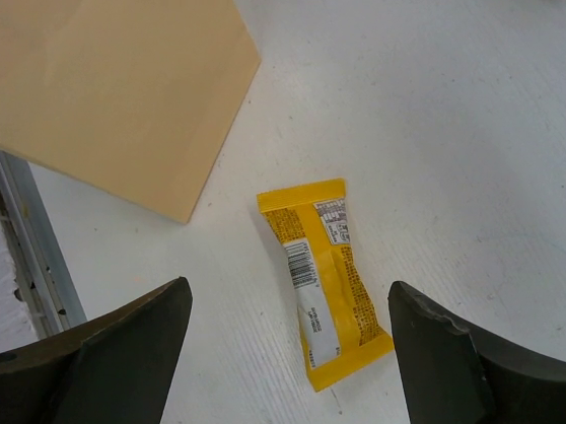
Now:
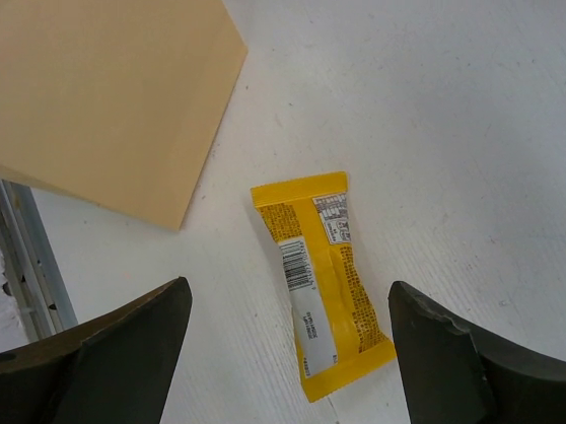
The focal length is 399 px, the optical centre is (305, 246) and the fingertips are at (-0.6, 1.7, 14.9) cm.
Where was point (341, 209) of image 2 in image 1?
[340, 213]
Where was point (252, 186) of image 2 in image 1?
[257, 192]
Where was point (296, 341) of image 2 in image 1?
[302, 335]
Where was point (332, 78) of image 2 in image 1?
[329, 93]
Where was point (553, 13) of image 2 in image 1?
[526, 35]
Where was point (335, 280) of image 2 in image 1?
[337, 278]
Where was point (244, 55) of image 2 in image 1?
[256, 67]
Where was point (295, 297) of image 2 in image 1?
[300, 294]
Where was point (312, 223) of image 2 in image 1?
[315, 226]
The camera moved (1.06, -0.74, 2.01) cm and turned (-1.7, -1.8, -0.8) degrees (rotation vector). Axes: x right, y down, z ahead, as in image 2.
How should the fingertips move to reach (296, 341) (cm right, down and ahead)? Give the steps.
In image 1: (302, 335)
Lens distortion: small
Without the rotation = (302, 335) rotated by (1.7, 1.8, 0.8) degrees = (313, 323)
Parallax in y = 323 - 341 = -18 px
Pixels from centre = 323 - 246 = 77 px
Depth = (focal length * move down - pixels from centre * move ahead) / parallax = (399 * (-0.74) - 77 * 2.01) / (-18) = (-295.26 - 154.77) / (-18) = -450.03 / (-18) = 25.0 cm
Right of the camera = (x - centre x) * depth / focal length = (296 - 305) * 25.0 / 399 = -0.6 cm
Down from the camera = (y - centre y) * depth / focal length = (341 - 246) * 25.0 / 399 = 6.0 cm
Offset = (right, down, depth) - fingertips = (-0.6, 6.0, 25.0) - (-0.6, 1.7, 14.9) = (0.0, 4.3, 10.1) cm
Is that point where the fingertips would close? no
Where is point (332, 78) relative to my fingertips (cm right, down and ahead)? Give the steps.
In image 1: (329, 93)
Lens distortion: small
Without the rotation = (329, 93) rotated by (1.7, 1.8, 0.8) degrees = (344, 79)
Parallax in x = 344 - 332 = 12 px
Pixels from centre = 344 - 305 = 39 px
Depth = (focal length * move right - pixels from centre * move ahead) / parallax = (399 * 1.06 - 39 * 2.01) / 12 = (422.94 - 78.39) / 12 = 344.55 / 12 = 28.7 cm
Right of the camera = (x - centre x) * depth / focal length = (332 - 305) * 28.7 / 399 = 1.9 cm
Down from the camera = (y - centre y) * depth / focal length = (78 - 246) * 28.7 / 399 = -12.1 cm
Offset = (right, down, depth) - fingertips = (1.9, -12.1, 28.7) - (-0.6, 1.7, 14.9) = (2.5, -13.8, 13.8) cm
Is that point where the fingertips would close? no
